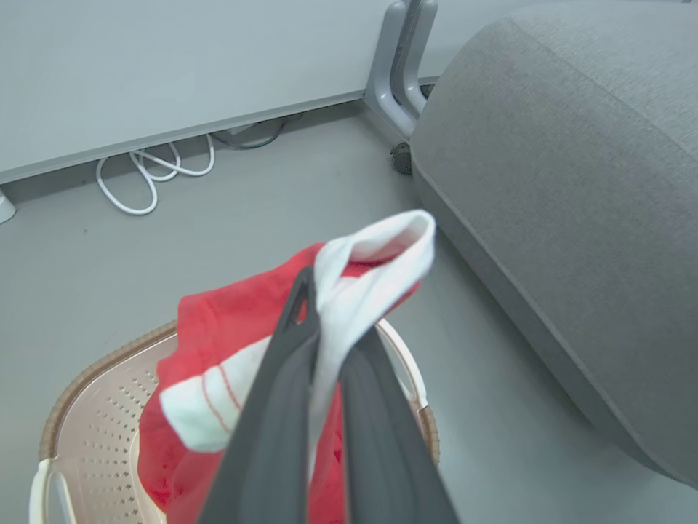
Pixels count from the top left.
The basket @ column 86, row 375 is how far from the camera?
It's about 27.9 centimetres away.
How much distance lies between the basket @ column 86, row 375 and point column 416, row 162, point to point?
approx 48.8 centimetres
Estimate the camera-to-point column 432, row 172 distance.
Point column 432, row 172 sits about 52.0 centimetres away.
